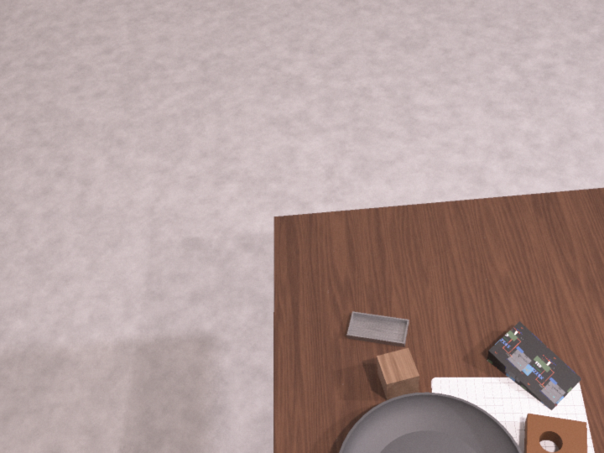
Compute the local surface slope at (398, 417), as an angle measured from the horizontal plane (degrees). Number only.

29

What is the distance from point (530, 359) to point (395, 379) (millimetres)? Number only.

200

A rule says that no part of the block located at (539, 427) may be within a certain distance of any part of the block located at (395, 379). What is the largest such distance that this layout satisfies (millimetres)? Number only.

147

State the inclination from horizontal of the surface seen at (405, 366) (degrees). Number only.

0

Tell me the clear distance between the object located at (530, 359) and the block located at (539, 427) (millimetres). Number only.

23

